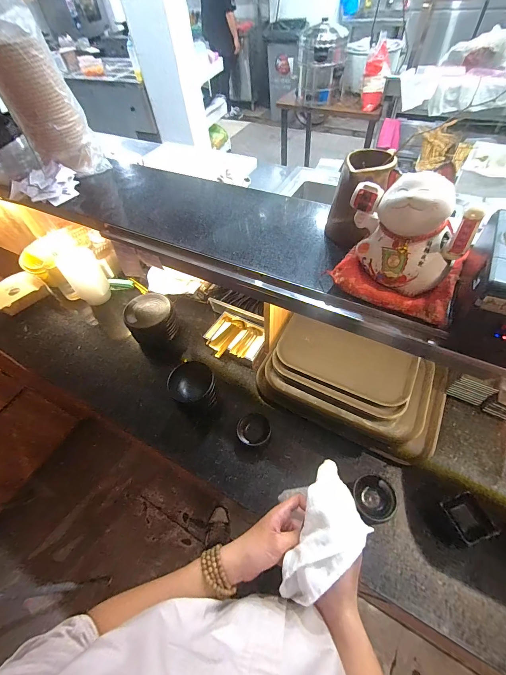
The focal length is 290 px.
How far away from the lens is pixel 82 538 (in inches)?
54.65

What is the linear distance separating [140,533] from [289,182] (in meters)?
1.773

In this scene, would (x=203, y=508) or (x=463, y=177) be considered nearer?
(x=203, y=508)

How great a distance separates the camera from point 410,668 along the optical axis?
3.367 ft

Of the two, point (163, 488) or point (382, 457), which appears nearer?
point (382, 457)

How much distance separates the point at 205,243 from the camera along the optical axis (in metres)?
0.651

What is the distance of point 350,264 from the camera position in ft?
1.759

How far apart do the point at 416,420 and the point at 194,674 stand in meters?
0.625

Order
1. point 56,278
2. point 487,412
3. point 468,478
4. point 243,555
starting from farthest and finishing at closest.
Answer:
point 56,278 > point 487,412 > point 468,478 > point 243,555

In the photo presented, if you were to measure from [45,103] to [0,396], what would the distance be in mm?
1160

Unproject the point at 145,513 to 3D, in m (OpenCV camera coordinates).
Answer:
(-0.517, 0.845, 1.391)

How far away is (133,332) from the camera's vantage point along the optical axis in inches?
33.64

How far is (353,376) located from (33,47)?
1080mm

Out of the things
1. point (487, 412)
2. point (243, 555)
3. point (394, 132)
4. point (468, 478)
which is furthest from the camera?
point (394, 132)

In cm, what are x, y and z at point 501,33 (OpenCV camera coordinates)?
(151.3, -185.0, 176.5)

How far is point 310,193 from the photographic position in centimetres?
138.8

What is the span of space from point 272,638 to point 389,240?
562mm

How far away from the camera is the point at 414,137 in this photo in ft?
6.577

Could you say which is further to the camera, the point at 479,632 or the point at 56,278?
the point at 56,278

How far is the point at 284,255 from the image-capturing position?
1.996ft

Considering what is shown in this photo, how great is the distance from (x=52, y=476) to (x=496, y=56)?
369.8 centimetres

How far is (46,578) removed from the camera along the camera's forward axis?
1.327m

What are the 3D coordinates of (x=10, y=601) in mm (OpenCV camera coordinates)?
(-1054, 1151, 1262)
